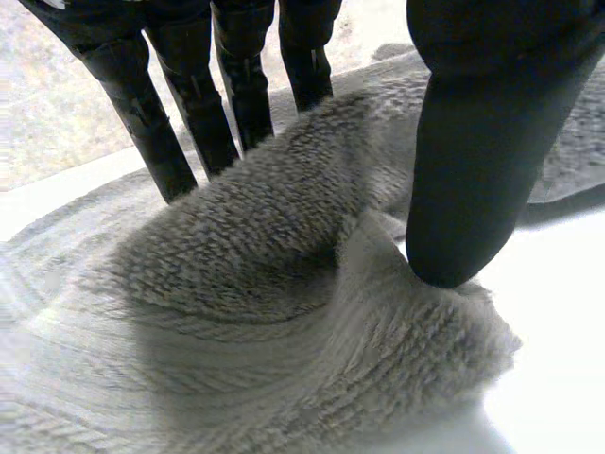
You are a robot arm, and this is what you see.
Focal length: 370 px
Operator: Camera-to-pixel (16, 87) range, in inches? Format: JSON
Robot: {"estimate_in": 22.2}
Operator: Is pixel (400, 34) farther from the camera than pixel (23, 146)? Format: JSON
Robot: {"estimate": true}
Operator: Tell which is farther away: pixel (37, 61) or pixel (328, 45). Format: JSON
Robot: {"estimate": "pixel (328, 45)"}
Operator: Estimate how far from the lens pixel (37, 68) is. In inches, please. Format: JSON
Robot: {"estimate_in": 22.2}
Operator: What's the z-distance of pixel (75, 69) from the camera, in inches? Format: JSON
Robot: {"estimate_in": 22.8}
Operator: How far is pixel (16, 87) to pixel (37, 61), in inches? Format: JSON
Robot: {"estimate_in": 2.0}
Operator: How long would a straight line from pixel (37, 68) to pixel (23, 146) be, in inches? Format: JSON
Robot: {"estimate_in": 4.9}
